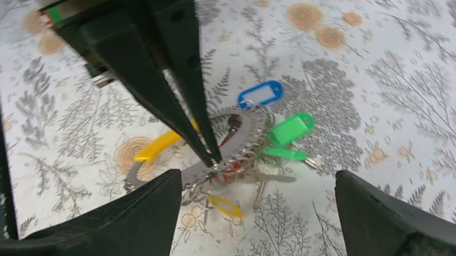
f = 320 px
Is the blue tag at column 266, row 93 narrow enough for a 0.8 cm grip? Answer: No
which way must the green-tagged key at column 297, row 125 travel sideways to end up centred in the photo? Answer: Left
How far should the blue tag at column 266, row 93 move left/right, up/down and forward/back, in the camera's frame, to reach where the green-tagged key at column 297, row 125 is? In cm, please. Answer: Right: 3.0 cm, down: 3.2 cm and back: 0.3 cm
